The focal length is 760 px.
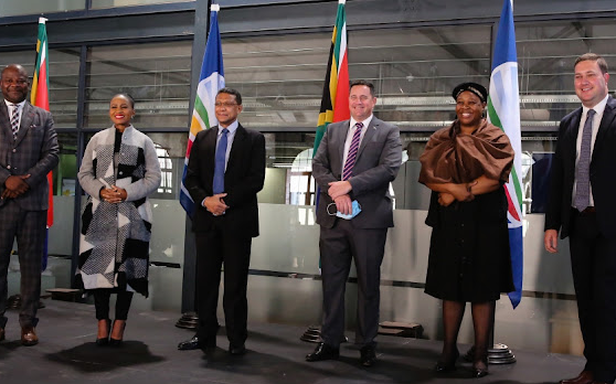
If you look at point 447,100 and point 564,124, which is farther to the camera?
point 447,100

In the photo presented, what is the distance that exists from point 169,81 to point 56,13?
4.25 ft

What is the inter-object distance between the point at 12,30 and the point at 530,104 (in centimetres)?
456

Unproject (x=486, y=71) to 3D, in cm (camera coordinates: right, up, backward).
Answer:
(123, 83, -516)

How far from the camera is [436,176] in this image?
13.0ft

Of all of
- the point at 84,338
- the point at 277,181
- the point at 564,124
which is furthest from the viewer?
the point at 277,181

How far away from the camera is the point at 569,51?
16.2 feet

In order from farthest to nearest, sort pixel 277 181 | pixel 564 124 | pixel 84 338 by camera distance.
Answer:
1. pixel 277 181
2. pixel 84 338
3. pixel 564 124

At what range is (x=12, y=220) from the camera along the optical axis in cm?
441

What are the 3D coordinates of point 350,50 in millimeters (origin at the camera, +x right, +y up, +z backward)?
(314, 1045, -5553)

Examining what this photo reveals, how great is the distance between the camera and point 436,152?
3996 millimetres

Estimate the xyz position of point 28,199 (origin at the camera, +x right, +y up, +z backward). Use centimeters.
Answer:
(-162, -4, -442)

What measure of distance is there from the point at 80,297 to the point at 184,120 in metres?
1.73

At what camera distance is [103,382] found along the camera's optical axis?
11.8 feet

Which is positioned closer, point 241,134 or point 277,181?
point 241,134

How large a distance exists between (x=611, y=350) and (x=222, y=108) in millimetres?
2431

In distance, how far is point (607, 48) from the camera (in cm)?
485

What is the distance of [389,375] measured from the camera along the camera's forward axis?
12.9 ft

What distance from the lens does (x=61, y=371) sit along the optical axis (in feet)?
12.4

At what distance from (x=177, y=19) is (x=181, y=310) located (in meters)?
2.32

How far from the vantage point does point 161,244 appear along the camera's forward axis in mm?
6154

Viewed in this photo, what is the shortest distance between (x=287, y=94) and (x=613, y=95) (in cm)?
233
